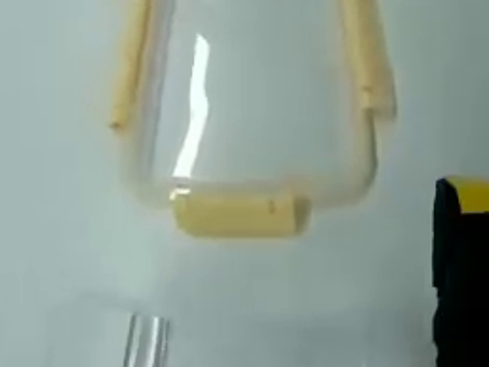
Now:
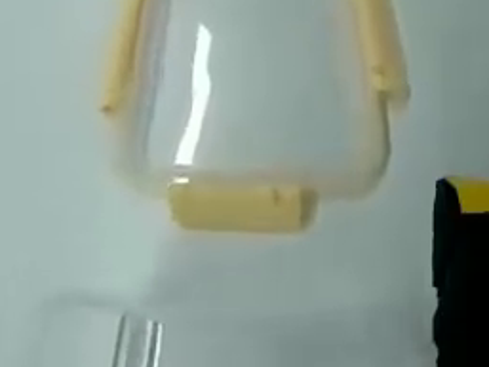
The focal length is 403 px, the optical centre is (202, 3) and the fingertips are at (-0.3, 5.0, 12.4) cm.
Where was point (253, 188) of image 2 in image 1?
[250, 198]
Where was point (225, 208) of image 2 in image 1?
[225, 216]
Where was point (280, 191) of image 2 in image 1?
[275, 201]
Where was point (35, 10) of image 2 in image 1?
[41, 28]
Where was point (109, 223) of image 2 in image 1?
[116, 232]
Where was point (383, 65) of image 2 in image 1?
[372, 84]
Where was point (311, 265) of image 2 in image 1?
[307, 269]
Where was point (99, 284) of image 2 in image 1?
[103, 288]
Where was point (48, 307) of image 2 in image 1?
[54, 310]
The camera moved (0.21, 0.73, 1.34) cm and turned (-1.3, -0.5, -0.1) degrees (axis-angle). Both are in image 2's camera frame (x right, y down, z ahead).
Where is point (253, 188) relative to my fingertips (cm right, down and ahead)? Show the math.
Same point in image 1: (250, 198)
Lens distortion: too large to triangulate
Estimated depth: about 17.1 cm
Right of the camera: about 2.4 cm
Down from the camera: about 8.5 cm
From the fingertips = (right, down, depth) - fingertips = (2.4, 8.5, 17.1) - (-0.3, 5.0, 12.4) = (2.7, 3.5, 4.7) cm
If I closed now, would that point be between the fingertips? no
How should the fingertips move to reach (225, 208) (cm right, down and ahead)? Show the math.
Same point in image 1: (225, 216)
Lens distortion: too large to triangulate
Estimated depth: about 17.0 cm
Right of the camera: about 1.1 cm
Down from the camera: about 9.5 cm
From the fingertips = (right, down, depth) - fingertips = (1.1, 9.5, 17.0) - (-0.3, 5.0, 12.4) = (1.4, 4.5, 4.6) cm
If I closed now, would that point be between the fingertips? no
